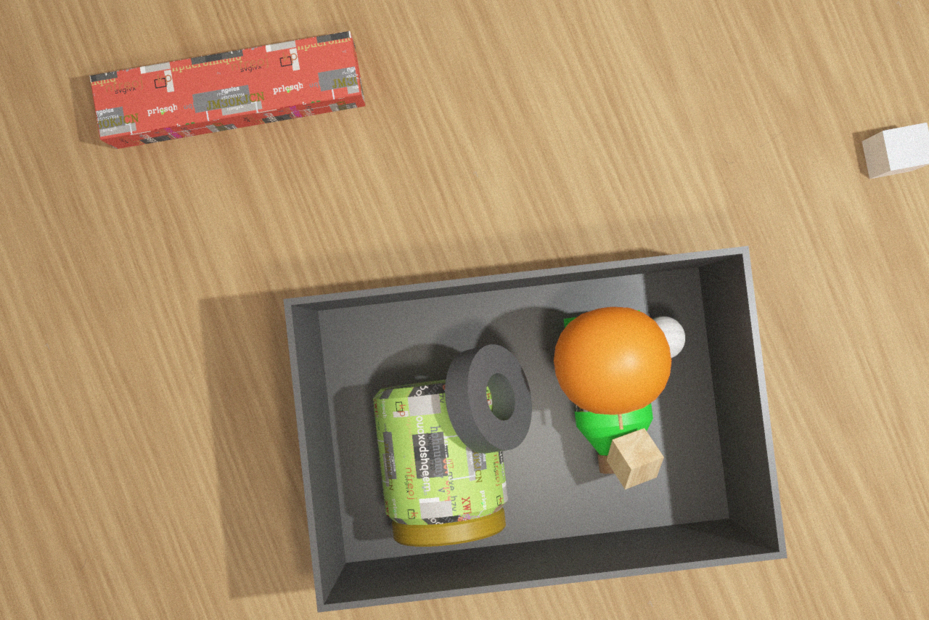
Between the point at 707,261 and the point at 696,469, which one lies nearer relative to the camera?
the point at 707,261

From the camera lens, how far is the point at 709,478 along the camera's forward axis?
29.01 inches

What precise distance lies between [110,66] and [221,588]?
1.336 ft

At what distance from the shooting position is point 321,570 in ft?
2.043

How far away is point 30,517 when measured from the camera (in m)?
0.738

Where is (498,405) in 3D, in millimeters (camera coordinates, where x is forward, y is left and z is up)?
(671, -24, -66)

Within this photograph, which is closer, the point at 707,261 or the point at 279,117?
the point at 707,261

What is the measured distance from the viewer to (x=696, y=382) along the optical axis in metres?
0.739

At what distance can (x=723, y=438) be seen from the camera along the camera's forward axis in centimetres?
72.6

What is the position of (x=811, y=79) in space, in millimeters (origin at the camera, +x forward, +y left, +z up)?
(750, -267, 177)

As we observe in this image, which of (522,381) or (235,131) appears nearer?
(522,381)

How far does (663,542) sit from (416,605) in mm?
194

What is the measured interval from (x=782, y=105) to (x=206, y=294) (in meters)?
0.465

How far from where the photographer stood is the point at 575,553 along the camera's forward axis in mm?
679

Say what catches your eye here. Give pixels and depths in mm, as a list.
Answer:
- box [227, 91]: 712 mm
- block [897, 150]: 711 mm

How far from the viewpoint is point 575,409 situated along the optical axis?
0.705 m

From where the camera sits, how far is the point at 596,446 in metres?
0.701

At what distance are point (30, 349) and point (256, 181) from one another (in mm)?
214
